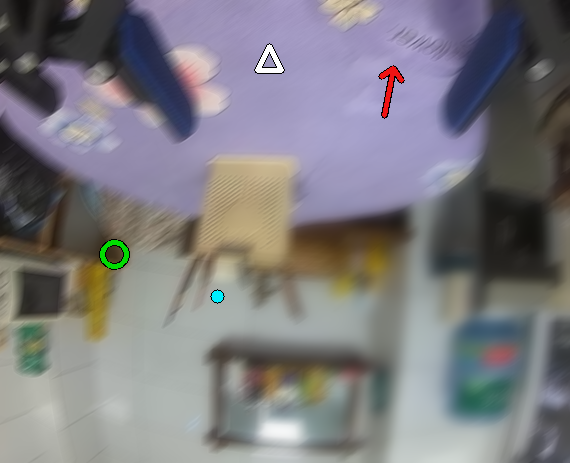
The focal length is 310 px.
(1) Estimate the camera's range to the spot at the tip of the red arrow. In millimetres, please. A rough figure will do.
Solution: about 225 millimetres
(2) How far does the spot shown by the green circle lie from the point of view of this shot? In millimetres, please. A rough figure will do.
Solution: about 1449 millimetres
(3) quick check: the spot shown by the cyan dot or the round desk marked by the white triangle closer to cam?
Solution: the round desk marked by the white triangle
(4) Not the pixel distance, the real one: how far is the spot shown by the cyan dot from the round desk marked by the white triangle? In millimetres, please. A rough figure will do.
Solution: about 1330 millimetres
